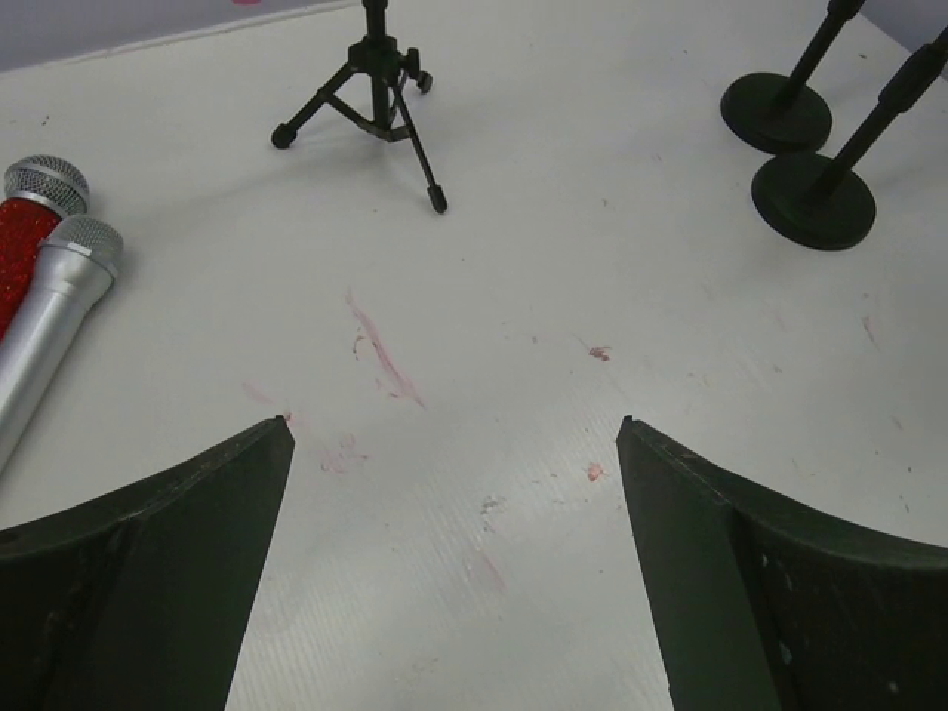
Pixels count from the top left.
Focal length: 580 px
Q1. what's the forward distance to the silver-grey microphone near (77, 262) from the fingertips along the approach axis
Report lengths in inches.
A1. about 8.5 in

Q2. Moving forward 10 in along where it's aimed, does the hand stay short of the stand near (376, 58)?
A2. yes

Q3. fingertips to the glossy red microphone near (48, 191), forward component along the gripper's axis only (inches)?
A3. about 10.7 in

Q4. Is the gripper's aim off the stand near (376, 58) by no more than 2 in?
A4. no

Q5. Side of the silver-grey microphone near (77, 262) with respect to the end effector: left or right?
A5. left

